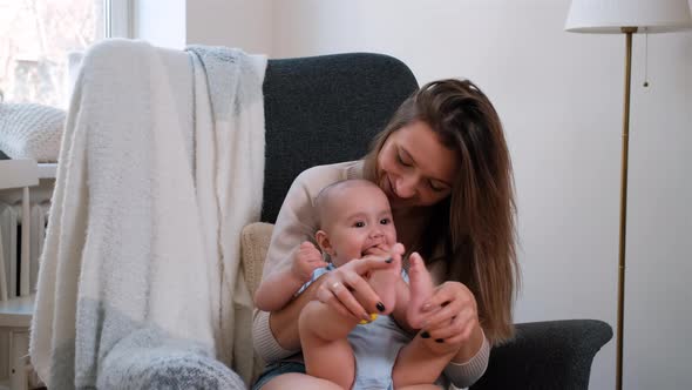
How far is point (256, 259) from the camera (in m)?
1.70
